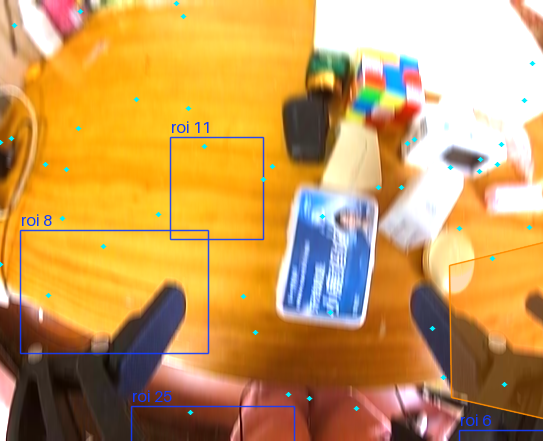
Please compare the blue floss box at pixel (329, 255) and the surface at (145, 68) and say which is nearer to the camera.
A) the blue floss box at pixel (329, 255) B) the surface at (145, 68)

A

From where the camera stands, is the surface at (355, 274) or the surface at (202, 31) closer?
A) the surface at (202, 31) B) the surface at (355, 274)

B

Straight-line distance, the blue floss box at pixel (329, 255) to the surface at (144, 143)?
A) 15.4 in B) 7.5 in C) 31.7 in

B

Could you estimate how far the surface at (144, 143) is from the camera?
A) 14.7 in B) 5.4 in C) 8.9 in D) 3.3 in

C

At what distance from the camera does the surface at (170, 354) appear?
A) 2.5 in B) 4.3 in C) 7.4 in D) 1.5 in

C

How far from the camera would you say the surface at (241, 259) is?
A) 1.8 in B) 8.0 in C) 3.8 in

B

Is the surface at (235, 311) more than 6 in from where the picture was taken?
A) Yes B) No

A

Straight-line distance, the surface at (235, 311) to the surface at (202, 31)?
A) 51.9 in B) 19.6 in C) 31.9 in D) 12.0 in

D

